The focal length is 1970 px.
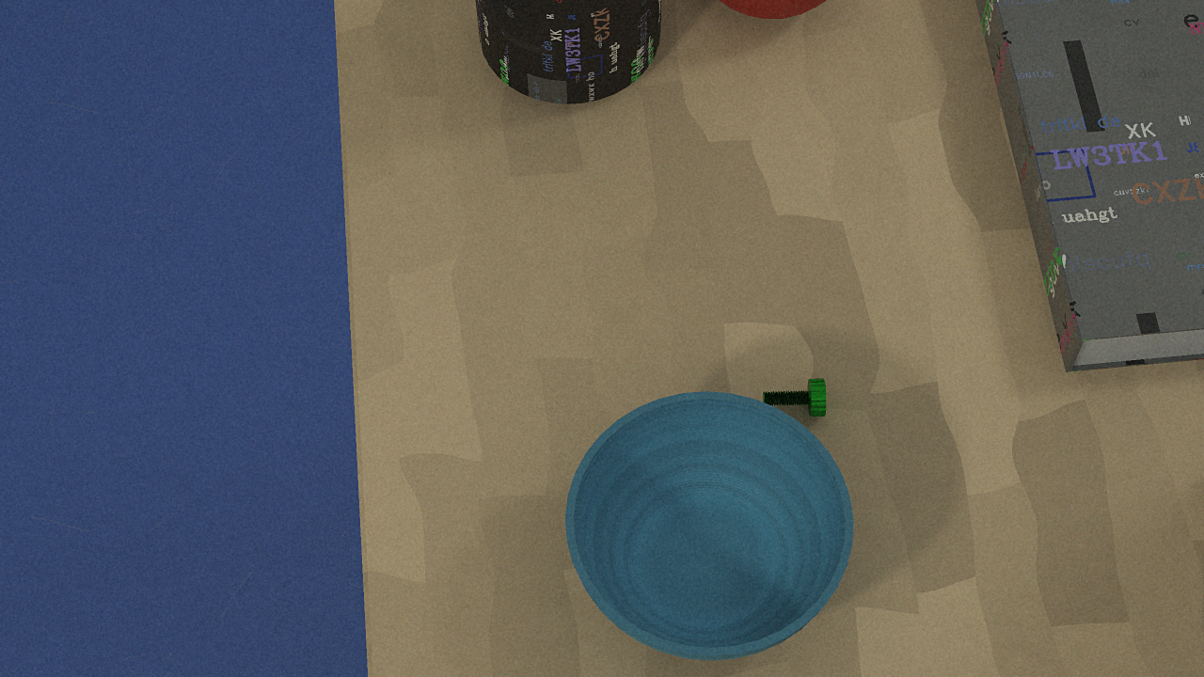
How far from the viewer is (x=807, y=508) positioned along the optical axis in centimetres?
71.4

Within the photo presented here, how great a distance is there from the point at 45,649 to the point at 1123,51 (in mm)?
908

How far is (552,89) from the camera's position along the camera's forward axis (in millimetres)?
810

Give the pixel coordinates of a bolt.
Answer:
(802, 398)

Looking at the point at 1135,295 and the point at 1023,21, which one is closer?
the point at 1135,295

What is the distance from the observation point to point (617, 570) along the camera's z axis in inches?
28.03

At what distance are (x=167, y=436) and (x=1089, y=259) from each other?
0.89 m

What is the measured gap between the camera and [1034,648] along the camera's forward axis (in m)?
0.71

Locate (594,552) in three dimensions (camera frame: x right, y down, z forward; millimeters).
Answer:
(-3, 76, 704)

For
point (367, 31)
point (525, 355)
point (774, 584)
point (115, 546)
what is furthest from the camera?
point (115, 546)

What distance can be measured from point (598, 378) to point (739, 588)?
102mm

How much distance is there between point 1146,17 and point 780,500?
264 mm

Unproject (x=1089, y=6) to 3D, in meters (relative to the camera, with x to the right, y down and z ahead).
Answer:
(0.201, -0.137, 0.815)

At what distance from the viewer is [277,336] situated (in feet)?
4.97

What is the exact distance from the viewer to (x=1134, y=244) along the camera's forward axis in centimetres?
75.8

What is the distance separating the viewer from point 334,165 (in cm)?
159.0

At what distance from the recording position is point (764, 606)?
0.71 meters

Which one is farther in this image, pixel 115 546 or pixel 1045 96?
pixel 115 546
